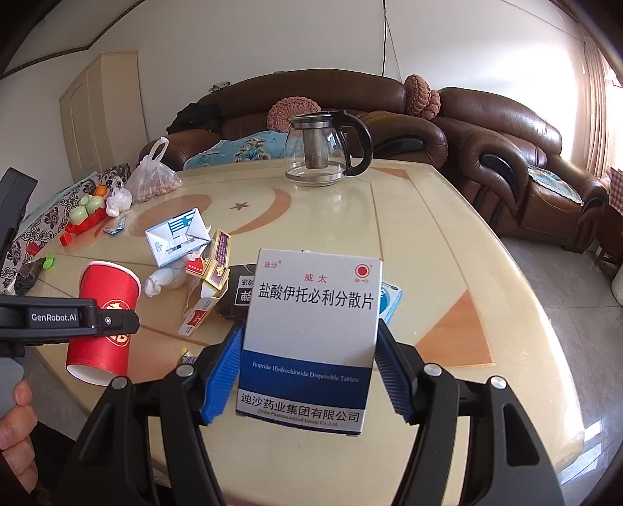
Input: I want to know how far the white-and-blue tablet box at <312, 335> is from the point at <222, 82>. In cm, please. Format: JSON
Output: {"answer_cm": 223.9}
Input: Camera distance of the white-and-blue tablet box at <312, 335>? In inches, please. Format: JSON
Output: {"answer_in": 3.9}
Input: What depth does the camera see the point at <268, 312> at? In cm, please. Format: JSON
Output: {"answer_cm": 10.4}
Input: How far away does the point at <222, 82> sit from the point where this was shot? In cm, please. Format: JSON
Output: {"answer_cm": 151.2}
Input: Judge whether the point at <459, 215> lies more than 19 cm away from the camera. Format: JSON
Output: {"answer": true}
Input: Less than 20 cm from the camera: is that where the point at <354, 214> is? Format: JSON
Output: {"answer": false}
